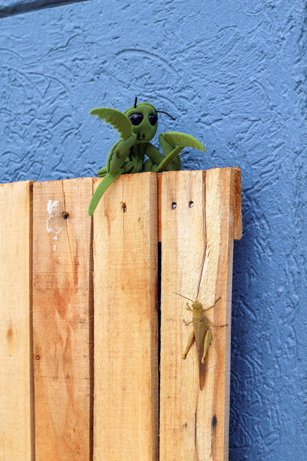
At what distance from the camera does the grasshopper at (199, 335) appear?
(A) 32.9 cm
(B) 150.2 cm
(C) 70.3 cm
C

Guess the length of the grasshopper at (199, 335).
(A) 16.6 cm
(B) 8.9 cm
B

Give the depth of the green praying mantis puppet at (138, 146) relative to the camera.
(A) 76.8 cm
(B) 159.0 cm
A

